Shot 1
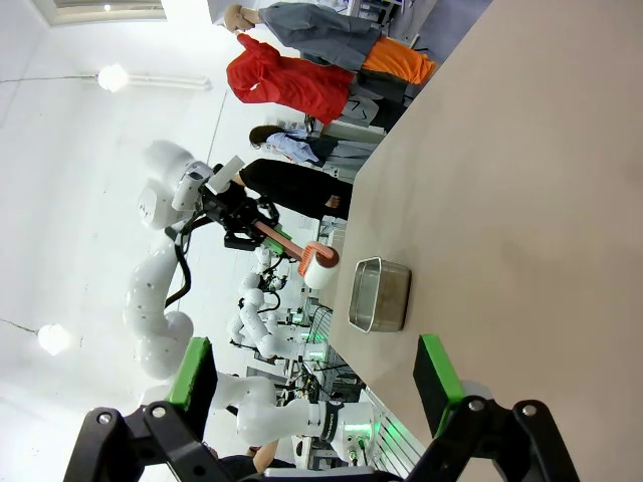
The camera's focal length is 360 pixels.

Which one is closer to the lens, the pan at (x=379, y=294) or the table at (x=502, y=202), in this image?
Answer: table
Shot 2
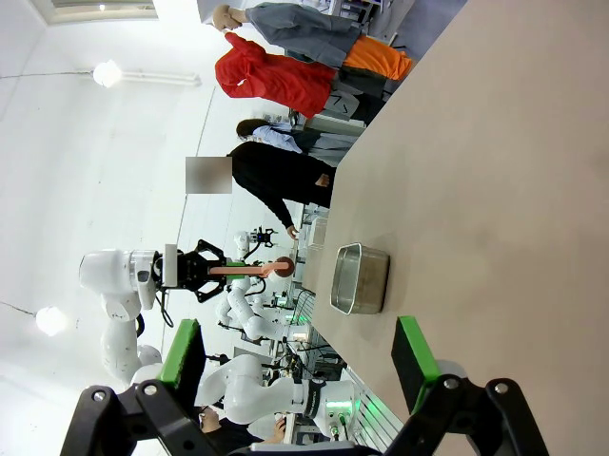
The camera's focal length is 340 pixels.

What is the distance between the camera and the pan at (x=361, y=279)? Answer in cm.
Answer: 55.0
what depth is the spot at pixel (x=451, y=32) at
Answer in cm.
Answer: 44.3
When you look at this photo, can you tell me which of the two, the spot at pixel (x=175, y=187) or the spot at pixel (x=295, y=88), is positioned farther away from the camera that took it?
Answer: spot at pixel (x=175, y=187)
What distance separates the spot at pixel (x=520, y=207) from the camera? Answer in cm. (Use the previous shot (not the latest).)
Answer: 31.7
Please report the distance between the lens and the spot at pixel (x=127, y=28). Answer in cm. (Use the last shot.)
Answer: 324.8
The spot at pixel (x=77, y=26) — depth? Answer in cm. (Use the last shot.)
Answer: 304.8
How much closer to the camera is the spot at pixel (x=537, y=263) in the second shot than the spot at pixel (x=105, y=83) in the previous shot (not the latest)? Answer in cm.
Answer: 361.3
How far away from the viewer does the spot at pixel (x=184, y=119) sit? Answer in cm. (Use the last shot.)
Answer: 454.6
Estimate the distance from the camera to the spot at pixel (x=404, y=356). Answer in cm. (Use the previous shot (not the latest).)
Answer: 54.2
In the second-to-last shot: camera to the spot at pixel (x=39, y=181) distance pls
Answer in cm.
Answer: 357.1
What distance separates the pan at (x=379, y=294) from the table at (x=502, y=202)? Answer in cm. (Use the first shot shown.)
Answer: 25.4
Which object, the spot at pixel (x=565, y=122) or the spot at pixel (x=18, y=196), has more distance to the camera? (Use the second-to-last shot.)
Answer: spot at pixel (x=18, y=196)
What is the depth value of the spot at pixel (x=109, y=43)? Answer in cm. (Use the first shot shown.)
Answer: 339.0
